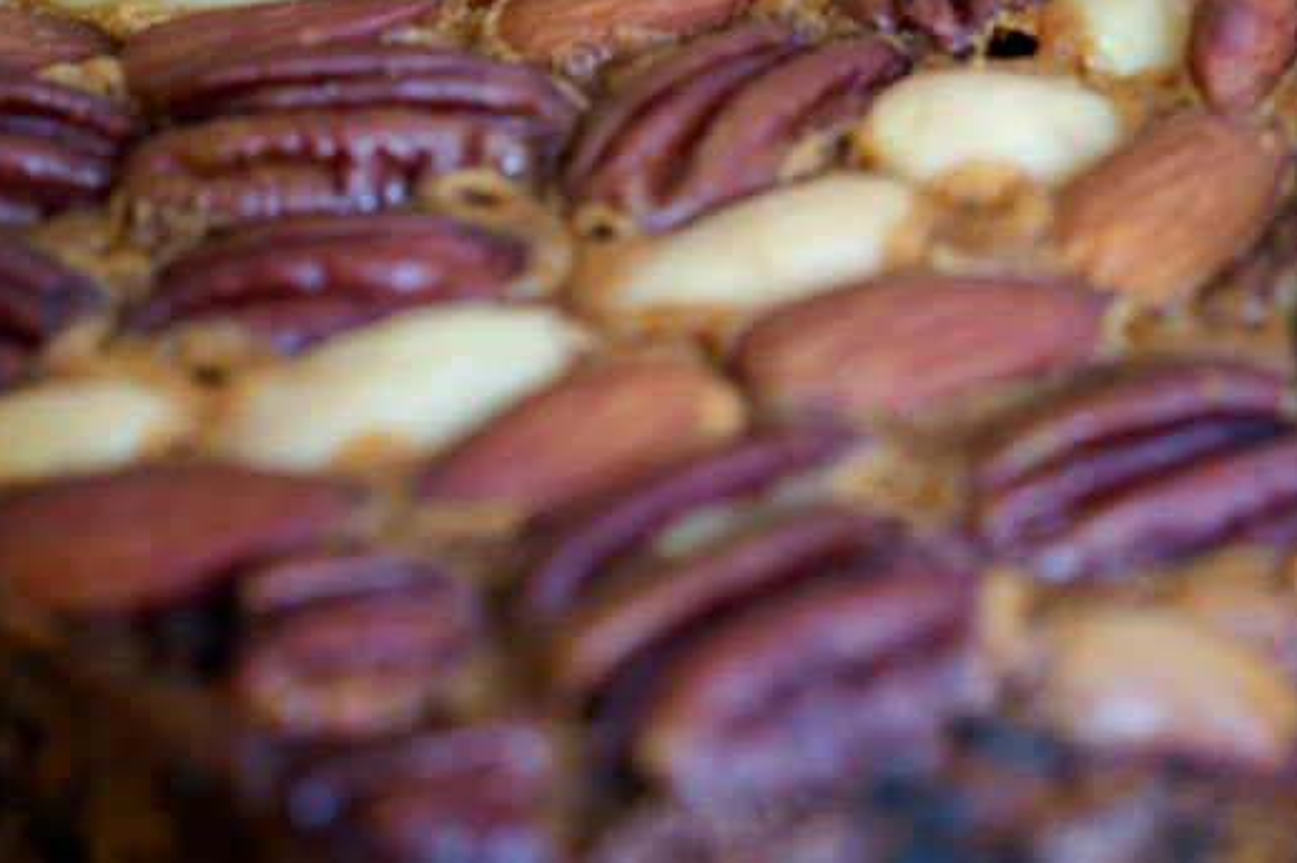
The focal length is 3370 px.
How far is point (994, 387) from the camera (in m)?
0.202
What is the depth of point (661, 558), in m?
0.191
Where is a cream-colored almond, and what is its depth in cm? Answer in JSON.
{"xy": [397, 385], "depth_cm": 19.9}
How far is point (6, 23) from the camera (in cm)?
22.6
